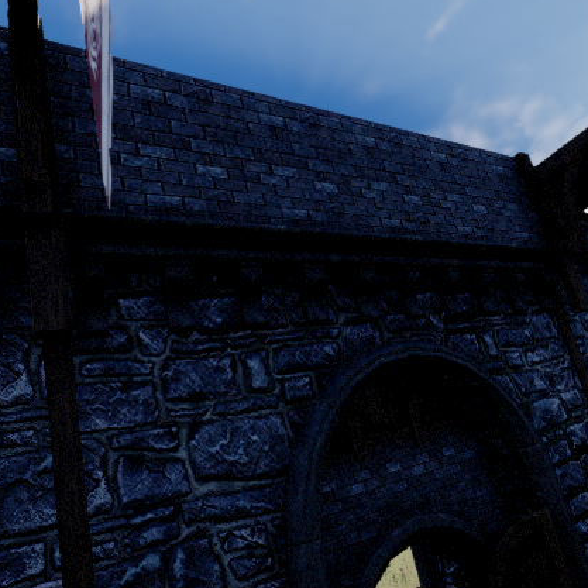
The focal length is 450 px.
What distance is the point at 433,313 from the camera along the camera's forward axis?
26.5 ft

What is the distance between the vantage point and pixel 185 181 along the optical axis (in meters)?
6.30

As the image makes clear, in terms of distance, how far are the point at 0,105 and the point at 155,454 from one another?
4282 mm

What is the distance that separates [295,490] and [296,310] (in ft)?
8.44

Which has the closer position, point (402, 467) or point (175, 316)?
point (175, 316)

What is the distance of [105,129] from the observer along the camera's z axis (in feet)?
11.1

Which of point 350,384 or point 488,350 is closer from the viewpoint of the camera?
point 350,384

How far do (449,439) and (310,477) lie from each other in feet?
12.9

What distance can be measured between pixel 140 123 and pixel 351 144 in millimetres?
3568

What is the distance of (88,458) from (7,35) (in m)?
5.07

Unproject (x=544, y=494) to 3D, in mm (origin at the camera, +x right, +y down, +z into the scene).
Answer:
(4432, 3529, 7300)

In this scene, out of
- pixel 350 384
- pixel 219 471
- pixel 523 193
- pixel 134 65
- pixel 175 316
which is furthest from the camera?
pixel 523 193

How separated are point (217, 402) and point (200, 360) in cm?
58

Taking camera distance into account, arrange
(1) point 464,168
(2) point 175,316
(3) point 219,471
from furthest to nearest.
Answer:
1. (1) point 464,168
2. (2) point 175,316
3. (3) point 219,471

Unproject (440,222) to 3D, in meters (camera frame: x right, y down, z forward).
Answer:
(2.78, -1.32, 8.47)

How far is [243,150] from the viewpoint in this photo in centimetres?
700

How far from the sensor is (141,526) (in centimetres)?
472

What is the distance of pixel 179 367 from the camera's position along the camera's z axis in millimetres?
5661

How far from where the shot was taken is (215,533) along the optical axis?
16.3ft

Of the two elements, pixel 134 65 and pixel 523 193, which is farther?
pixel 523 193

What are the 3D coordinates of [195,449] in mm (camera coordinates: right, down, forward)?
(-1158, 1855, 5300)

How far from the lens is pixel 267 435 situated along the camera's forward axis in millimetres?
5746

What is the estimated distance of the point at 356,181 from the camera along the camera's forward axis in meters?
7.86
